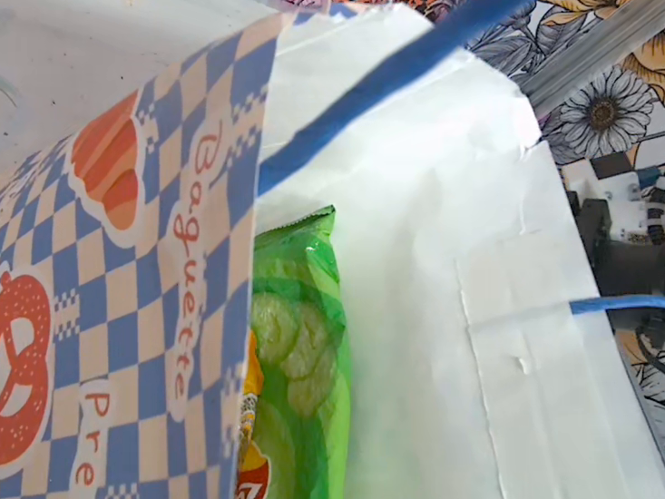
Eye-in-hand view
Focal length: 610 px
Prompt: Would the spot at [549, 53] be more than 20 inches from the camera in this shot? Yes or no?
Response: yes

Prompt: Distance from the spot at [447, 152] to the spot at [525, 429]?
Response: Approximately 12.2 centimeters.

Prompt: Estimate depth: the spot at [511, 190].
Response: 29.8 centimeters.

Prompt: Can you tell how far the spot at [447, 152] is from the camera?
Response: Roughly 31.0 centimeters from the viewpoint.

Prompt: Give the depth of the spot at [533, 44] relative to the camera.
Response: It's 90.9 centimeters away.

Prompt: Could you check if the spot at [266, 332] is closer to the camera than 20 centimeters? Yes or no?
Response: no

